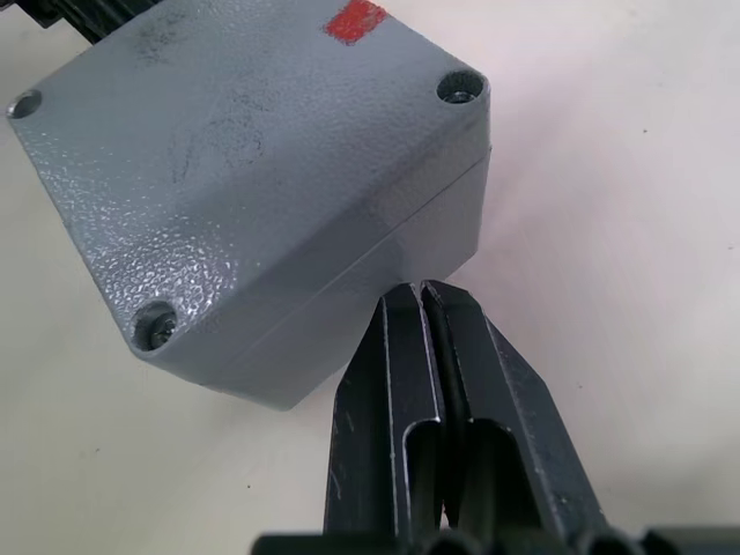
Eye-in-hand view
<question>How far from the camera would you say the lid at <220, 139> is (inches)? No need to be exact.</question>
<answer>3</answer>
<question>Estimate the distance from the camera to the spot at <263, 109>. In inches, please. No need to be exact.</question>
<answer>3</answer>
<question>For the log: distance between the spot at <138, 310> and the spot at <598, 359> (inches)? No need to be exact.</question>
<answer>4</answer>
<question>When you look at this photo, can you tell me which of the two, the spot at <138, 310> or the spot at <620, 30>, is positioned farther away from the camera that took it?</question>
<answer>spot at <620, 30></answer>
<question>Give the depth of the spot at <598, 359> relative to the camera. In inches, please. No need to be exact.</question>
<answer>4</answer>
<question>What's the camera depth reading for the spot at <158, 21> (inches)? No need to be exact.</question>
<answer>4</answer>
